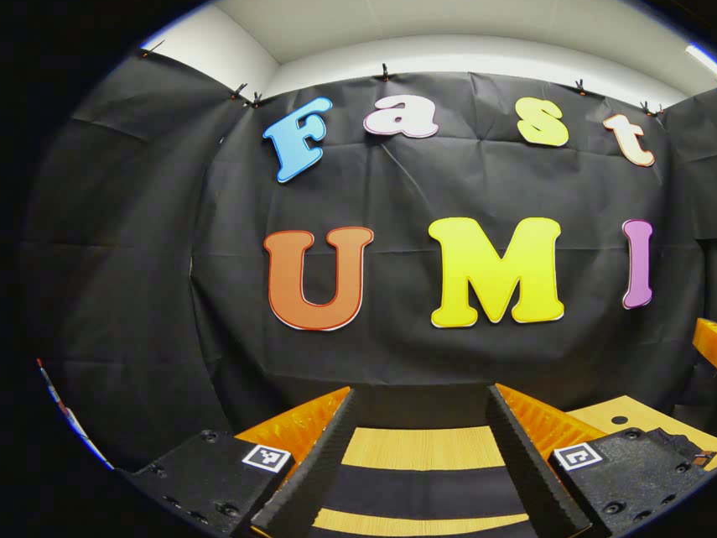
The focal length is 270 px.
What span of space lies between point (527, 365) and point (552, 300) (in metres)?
0.220

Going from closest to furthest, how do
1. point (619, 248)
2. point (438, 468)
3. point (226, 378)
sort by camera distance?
point (438, 468) → point (619, 248) → point (226, 378)

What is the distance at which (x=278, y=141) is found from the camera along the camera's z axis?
842 mm

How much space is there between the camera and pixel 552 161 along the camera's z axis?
623 mm

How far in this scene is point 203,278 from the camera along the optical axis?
796 mm

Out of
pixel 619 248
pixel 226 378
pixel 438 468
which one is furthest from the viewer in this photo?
pixel 226 378

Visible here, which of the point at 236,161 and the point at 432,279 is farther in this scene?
the point at 236,161

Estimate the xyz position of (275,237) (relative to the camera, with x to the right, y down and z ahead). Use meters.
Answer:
(-0.264, -0.110, 0.812)

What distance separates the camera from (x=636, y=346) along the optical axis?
47.7 cm

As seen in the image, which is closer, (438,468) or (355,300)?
(438,468)

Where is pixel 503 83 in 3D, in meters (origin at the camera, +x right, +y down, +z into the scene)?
(0.487, -0.850, 0.695)

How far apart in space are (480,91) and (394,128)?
39.4cm

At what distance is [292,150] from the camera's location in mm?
825

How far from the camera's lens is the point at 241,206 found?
2.718ft

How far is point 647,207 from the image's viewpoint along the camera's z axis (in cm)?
51.2

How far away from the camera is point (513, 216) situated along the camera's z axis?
0.634 m

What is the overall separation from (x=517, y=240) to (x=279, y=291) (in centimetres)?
70.1

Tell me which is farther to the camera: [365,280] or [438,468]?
[365,280]

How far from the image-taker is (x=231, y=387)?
0.775 metres

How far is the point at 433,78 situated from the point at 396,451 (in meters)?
1.397

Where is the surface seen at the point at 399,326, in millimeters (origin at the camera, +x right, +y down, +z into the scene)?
(105, 171, 686)

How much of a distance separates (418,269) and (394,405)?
0.442 m

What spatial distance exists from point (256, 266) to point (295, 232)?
0.177 m
